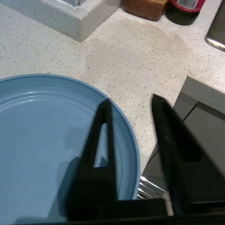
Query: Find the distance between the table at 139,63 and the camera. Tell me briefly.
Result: Somewhere near 31.6 cm.
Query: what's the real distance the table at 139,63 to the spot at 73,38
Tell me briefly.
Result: Just about 11.2 cm.
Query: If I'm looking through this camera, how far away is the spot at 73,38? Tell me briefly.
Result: About 32.6 cm.
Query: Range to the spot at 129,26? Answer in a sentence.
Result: Its depth is about 36.2 cm.
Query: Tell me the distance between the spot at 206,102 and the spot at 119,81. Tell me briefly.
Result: Looks like 15.5 cm.
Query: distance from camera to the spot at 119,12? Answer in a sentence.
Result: The depth is 38.1 cm.
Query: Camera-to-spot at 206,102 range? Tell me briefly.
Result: Depth: 33.2 cm.
